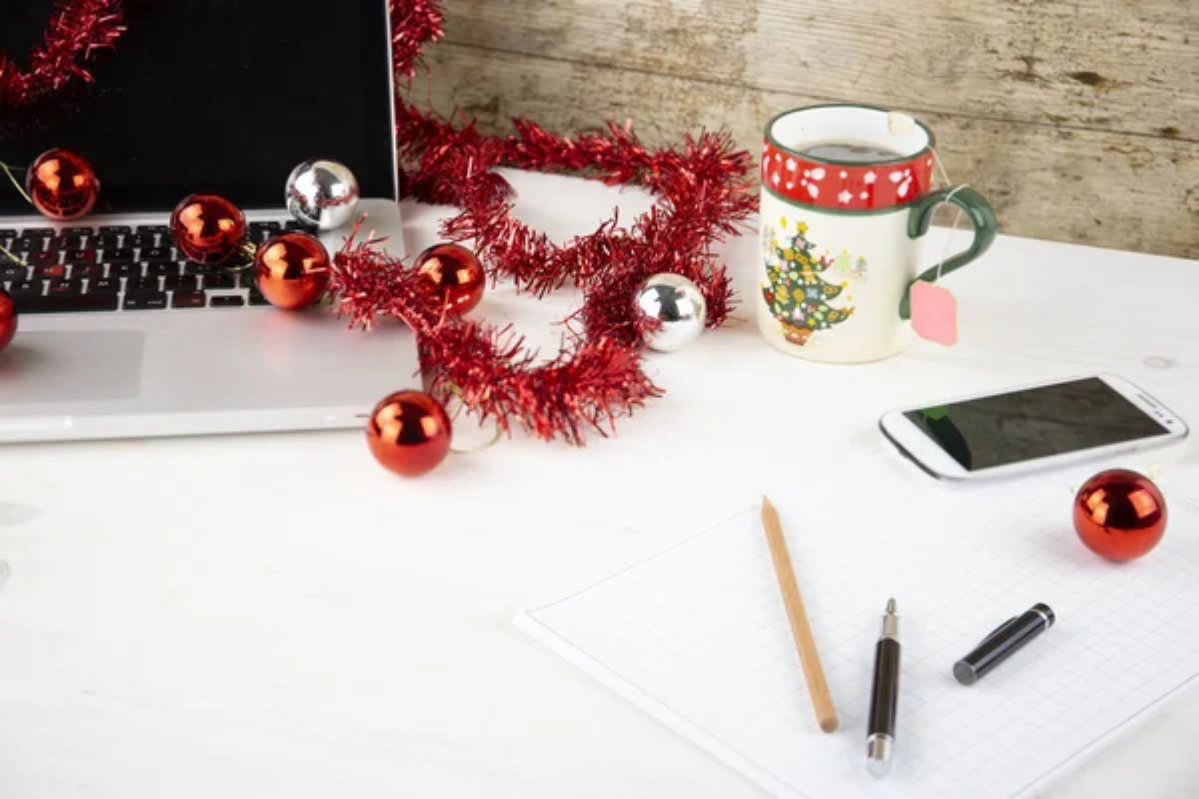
- width (the black pen at <884, 698>): 10 mm
- grip width for the wooden pencil: 7 mm
- the black pen at <884, 698> to the ceramic christmas mug at <850, 230> dist: 270 mm
- depth at the white smartphone: 965 mm
- the wooden pencil at <798, 618> / the white smartphone at <1032, 428> distance: 182 mm
